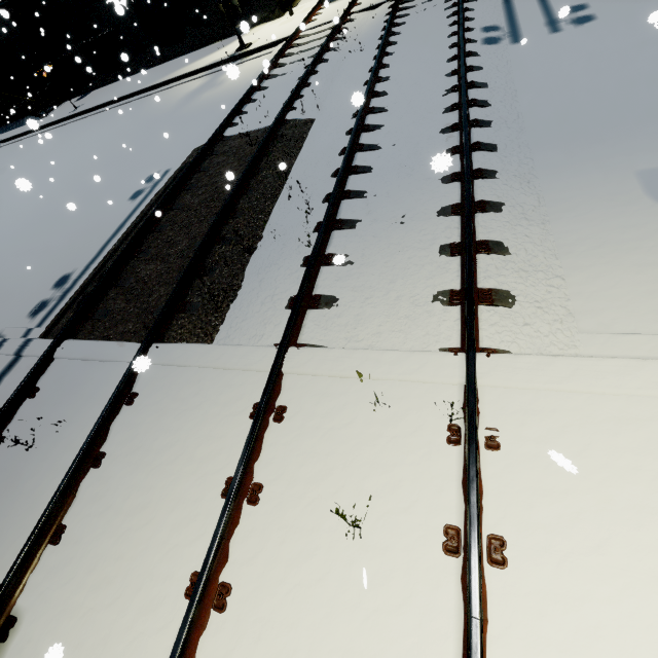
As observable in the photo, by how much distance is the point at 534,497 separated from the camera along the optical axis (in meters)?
2.51

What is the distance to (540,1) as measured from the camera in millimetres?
8609

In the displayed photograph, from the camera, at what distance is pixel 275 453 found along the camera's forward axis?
11.0 ft

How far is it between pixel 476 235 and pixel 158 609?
5197 millimetres

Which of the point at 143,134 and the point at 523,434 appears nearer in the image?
the point at 523,434

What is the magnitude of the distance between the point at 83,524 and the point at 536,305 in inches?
213

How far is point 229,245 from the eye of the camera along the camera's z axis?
20.0 ft

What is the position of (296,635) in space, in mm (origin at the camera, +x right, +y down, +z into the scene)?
(-242, 2296, 2461)

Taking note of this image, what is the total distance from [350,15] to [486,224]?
12484 millimetres

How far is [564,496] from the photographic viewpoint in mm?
2457

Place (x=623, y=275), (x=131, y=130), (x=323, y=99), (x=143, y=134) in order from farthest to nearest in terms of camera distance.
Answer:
(x=131, y=130) > (x=143, y=134) > (x=323, y=99) > (x=623, y=275)

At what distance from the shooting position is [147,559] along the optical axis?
312 cm

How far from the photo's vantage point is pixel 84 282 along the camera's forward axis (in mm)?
7184

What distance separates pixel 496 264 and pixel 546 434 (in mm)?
2074

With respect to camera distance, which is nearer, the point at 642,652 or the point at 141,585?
the point at 642,652

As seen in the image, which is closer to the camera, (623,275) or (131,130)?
(623,275)

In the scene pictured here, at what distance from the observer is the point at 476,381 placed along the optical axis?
3010 mm

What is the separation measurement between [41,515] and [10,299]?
694 cm

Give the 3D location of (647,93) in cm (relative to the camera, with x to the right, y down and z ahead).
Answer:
(506, -375, 523)

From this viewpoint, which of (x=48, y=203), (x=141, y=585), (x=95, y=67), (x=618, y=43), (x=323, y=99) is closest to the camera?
(x=141, y=585)

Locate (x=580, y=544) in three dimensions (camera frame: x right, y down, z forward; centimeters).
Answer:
(175, 150, 229)

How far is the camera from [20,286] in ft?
27.1

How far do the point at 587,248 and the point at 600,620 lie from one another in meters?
3.63
